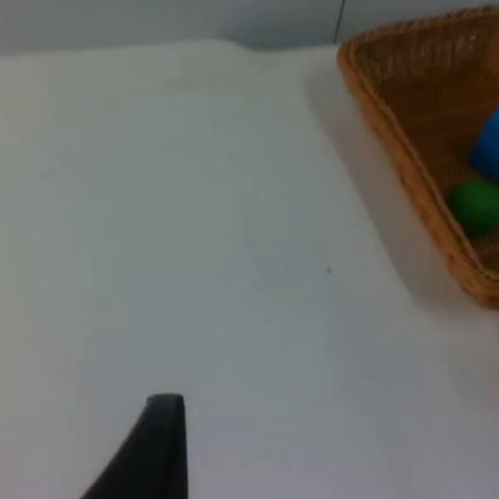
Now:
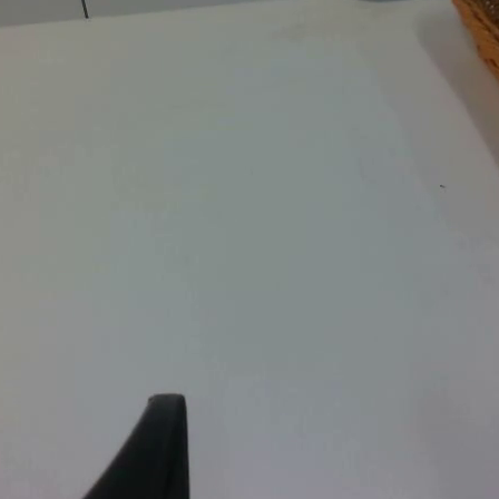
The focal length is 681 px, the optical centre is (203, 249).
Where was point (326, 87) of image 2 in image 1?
[212, 149]
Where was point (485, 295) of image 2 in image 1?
[369, 397]
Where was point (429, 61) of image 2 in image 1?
[315, 122]
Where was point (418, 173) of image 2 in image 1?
[304, 253]
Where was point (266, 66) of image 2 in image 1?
[150, 122]
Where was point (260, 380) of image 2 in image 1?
out of view
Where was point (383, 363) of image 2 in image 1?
[269, 482]
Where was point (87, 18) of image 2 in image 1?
out of view
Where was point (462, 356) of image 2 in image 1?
[348, 470]
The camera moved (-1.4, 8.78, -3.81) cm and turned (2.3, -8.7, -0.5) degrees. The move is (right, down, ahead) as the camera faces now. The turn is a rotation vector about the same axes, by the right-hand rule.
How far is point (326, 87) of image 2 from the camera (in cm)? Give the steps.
Match in image 1: (212, 149)
Lens distortion: small
Corrected for the turn = (212, 149) rotated by (-2.3, 8.7, 0.5) degrees = (317, 176)
Disparity in y = 176 − 87 = 89 px
Pixels from centre = 176 − 249 = -73 px
Depth = (focal length × move down − pixels from centre × move ahead) / disparity = (681 × 8.78 − (-73) × (-3.81)) / 89 = (5979.18 − 278.13) / 89 = 5701.05 / 89 = 64.1 cm
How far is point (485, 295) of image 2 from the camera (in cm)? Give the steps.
Match in image 1: (369, 397)
Lens distortion: small
Corrected for the turn = (369, 397) rotated by (-2.3, 8.7, 0.5) degrees = (484, 436)
Disparity in y = 436 − 295 = 141 px
Pixels from centre = 436 − 249 = 187 px
Depth = (focal length × move down − pixels from centre × move ahead) / disparity = (681 × 8.78 − 187 × (-3.81)) / 141 = (5979.18 − (-712.47)) / 141 = 6691.65 / 141 = 47.5 cm
